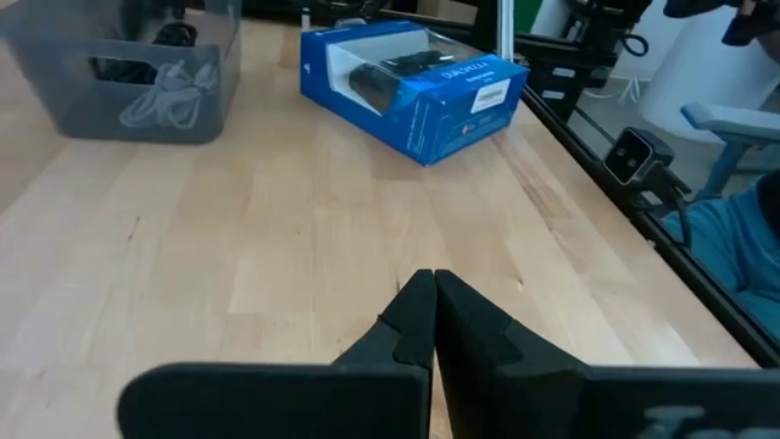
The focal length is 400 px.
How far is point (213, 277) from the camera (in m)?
0.23
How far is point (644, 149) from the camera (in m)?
0.37
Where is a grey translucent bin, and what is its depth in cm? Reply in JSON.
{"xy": [95, 109], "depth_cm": 29.4}
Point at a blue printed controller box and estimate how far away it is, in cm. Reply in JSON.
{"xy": [429, 92], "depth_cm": 34.1}
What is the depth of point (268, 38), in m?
0.57
